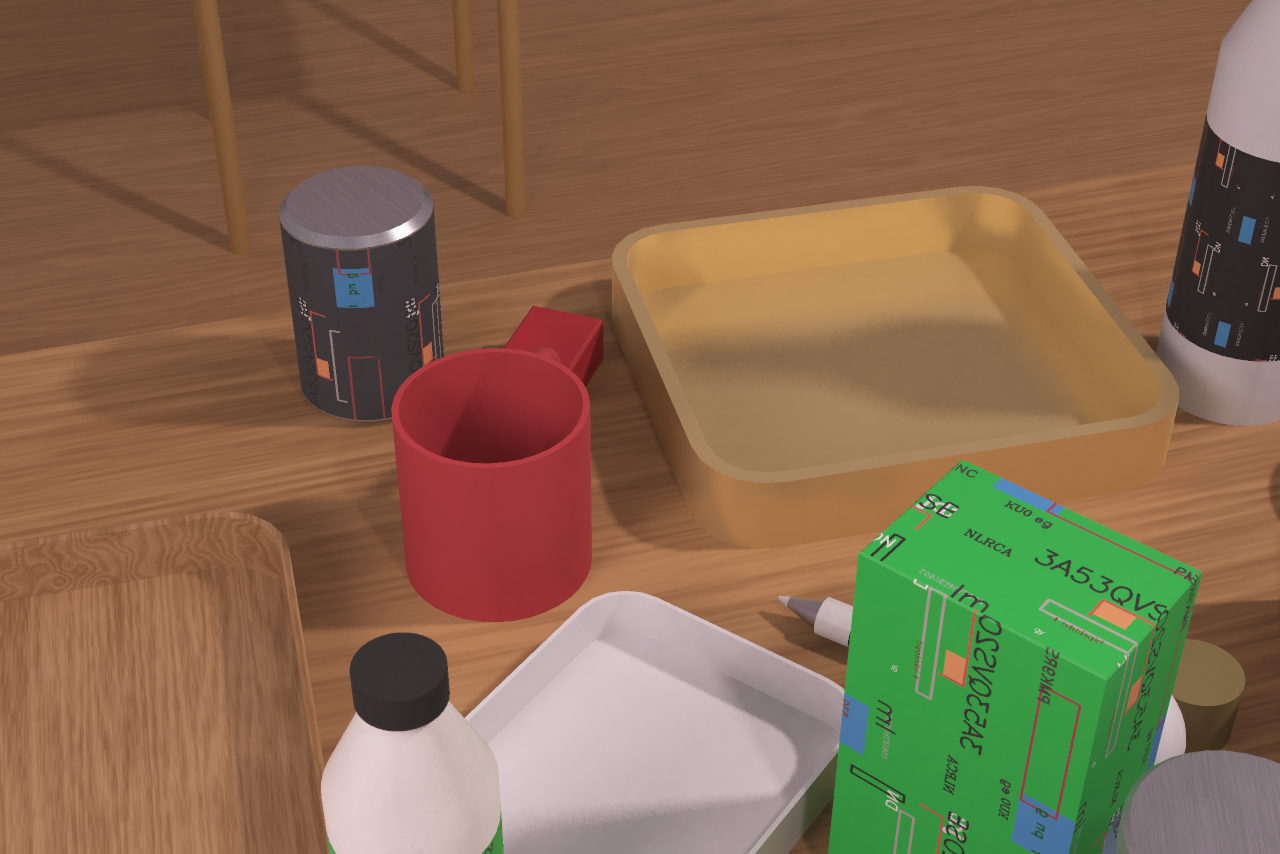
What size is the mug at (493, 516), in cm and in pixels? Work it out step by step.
Physical size ~ 12.2 cm
Edge pixels: (489, 348), (497, 621)
Apparent size = sqrt((497 - 489)**2 + (621 - 348)**2) = 273 px
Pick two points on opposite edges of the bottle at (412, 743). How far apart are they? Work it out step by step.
Physical size ~ 4.7 cm
Edge pixels: (339, 743), (485, 743)
Apparent size = 485 - 339 = 146 px
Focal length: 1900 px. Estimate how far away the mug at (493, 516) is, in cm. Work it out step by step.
Distance = focal length * physical size / apparent size = 1900 * 12.2 / 273 = 84.9 cm
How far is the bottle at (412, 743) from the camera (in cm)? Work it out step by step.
Distance = focal length * physical size / apparent size = 1900 * 4.7 / 146 = 61.2 cm
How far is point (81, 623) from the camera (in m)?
0.836
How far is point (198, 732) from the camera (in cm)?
78.5
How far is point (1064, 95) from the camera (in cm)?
293.5
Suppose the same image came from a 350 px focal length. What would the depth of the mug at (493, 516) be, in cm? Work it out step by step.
Distance = focal length * physical size / apparent size = 350 * 12.2 / 273 = 15.6 cm
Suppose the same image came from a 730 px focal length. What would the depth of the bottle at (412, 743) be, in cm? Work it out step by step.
Distance = focal length * physical size / apparent size = 730 * 4.7 / 146 = 23.5 cm
